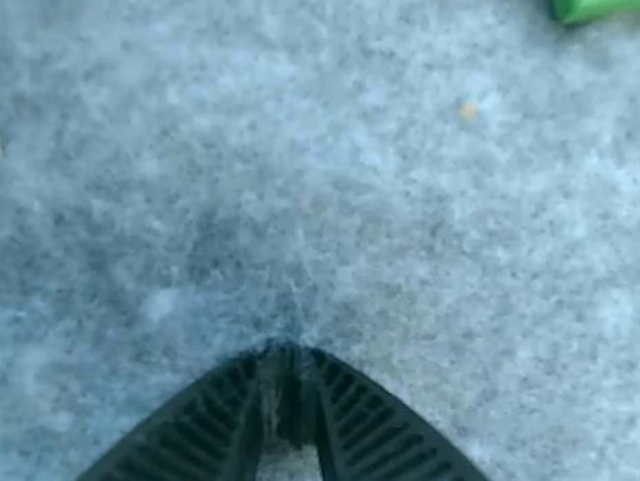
What distance separates pixel (194, 319) from the camera? ~12.3 cm.
For the log: distance between pixel (449, 312) and pixel (72, 70)? ~8.8 cm.
Give me the direct distance from pixel (46, 421) to pixel (13, 349). ~1.5 cm.
What's the distance to pixel (72, 70) from the camera position? ~12.0 cm.
Pixel (13, 349) — depth? ~12.0 cm.
Any idea how far pixel (479, 327) is from pixel (138, 144)? ~7.8 cm.
From the camera, how far is pixel (479, 327)? ~12.8 cm.
Is pixel (138, 144) more distant from the camera than 6 cm? Yes.
